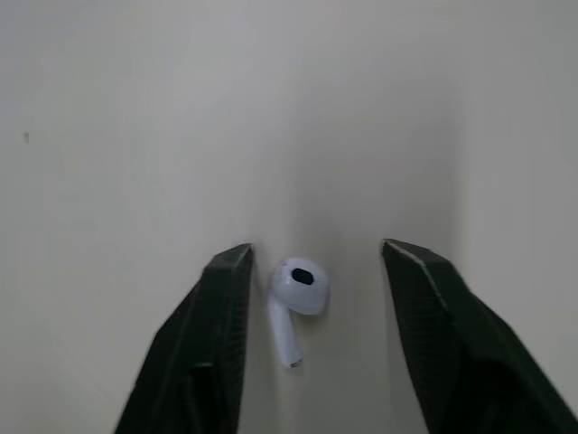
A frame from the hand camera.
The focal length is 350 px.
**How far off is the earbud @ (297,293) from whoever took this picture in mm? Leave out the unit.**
94

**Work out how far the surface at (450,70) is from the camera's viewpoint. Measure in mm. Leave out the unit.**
98

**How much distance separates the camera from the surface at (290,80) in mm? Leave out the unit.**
98

